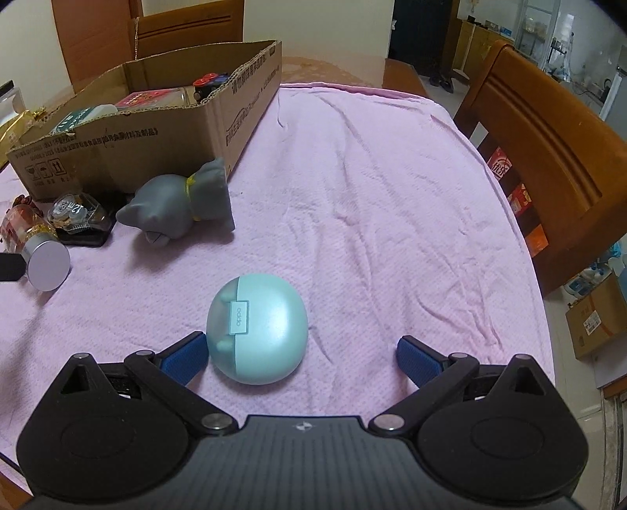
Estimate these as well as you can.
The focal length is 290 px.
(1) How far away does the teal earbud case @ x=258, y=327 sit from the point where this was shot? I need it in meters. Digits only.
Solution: 0.134
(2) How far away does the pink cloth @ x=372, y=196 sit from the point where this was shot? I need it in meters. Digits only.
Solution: 0.211
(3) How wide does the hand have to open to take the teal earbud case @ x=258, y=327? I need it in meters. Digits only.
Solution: 0.051
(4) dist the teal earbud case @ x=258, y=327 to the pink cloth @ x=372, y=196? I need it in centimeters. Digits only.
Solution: 13.4
